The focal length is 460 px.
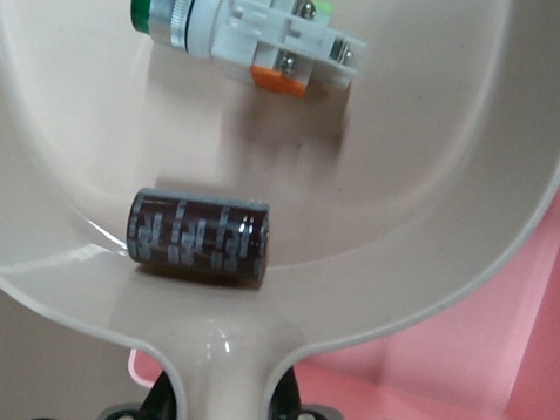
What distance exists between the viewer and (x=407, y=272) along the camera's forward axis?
6.90 inches

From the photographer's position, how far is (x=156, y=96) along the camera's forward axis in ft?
0.672

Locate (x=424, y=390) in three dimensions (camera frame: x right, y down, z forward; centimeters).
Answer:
(12.6, 15.8, 39.6)

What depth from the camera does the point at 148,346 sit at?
13.9cm

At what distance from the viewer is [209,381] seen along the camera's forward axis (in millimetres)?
136

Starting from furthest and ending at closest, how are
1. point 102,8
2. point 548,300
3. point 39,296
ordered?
point 548,300, point 102,8, point 39,296

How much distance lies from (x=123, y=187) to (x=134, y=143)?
0.067ft

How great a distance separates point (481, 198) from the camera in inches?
7.26

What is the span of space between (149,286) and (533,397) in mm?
329

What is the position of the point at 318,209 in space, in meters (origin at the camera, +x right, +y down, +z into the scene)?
(0.017, 0.000, 0.206)

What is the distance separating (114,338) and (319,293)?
3.15 inches

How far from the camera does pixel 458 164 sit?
0.662 feet

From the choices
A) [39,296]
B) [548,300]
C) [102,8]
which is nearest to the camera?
[39,296]

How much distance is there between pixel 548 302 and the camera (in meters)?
0.377

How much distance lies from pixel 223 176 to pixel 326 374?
25.0 cm

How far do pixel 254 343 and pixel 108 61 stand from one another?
0.141 m

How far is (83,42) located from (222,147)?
7.8 cm

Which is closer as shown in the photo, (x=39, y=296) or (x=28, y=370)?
(x=39, y=296)

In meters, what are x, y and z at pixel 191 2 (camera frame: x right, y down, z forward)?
(-0.035, -0.082, 0.182)

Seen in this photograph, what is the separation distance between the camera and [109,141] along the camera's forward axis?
0.672 feet

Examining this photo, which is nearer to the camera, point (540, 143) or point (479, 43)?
point (540, 143)

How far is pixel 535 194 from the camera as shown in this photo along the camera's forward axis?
166 mm

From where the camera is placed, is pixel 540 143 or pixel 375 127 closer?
pixel 540 143
